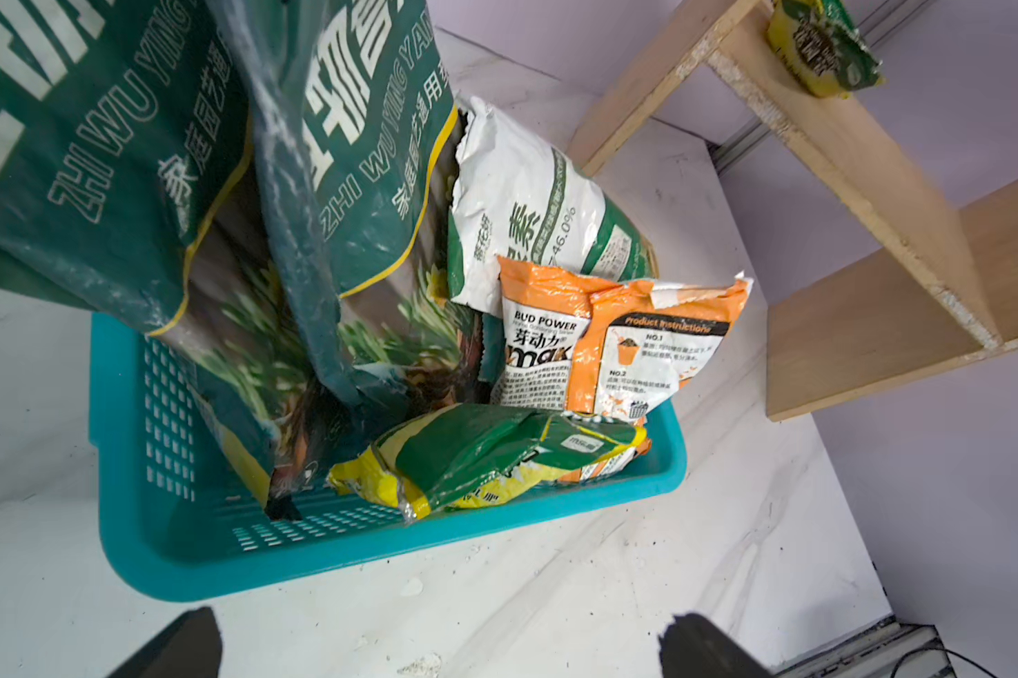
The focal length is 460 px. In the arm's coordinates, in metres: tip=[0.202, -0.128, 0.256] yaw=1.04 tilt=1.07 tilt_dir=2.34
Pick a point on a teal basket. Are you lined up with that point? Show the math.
Teal basket: at (298, 562)
Where the gripper would land, going straight down: (278, 662)
Error right in the picture ≈ -0.015 m (measured parallel to the ground, though from here the point appears right of the landing spot)
Error up in the picture ≈ 0.033 m
Picture right, in the arm's axes = (cos(yaw), sin(yaw)) = (cos(1.04), sin(1.04)) = (0.506, 0.862)
Picture up, in the arm's axes = (-sin(yaw), cos(yaw)) = (-0.862, 0.506)
Move = error right · picture right + error up · picture up = -0.015 · (0.506, 0.862) + 0.033 · (-0.862, 0.506) = (-0.036, 0.004) m
Target = tip + move = (0.202, -0.128) + (-0.036, 0.004) = (0.166, -0.124) m
Length of the move = √((-0.036)² + 0.004²) = 0.036 m
Lined up (within 0.02 m)? 0.036 ≥ 0.02, so no
